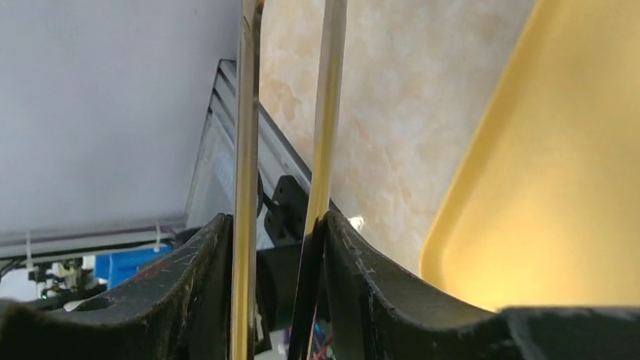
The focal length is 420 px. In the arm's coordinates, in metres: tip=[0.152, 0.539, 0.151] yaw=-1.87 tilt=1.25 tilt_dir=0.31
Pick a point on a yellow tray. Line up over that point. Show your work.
Yellow tray: pixel (570, 221)
Spot straight below the gripper: (503, 207)
Gap right in the image ~ 0.032 m
Gap up in the image ~ -0.004 m
Image right, in the arm's axes = (cos(yaw), sin(yaw)) = (cos(-1.87), sin(-1.87)) = (-0.295, -0.956)
Image up, in the arm's axes = (-sin(yaw), cos(yaw)) = (0.956, -0.295)
Move = gap right * image right + gap up * image up = 0.032 * (-0.295, -0.956) + (-0.004) * (0.956, -0.295) = (-0.013, -0.029) m
Goal = tip + move = (0.152, 0.539) + (-0.013, -0.029) = (0.139, 0.510) m
Length of the move = sqrt((-0.013)**2 + (-0.029)**2) = 0.032 m
Lined up before moving (within 0.02 m)? 0.032 >= 0.02, so no
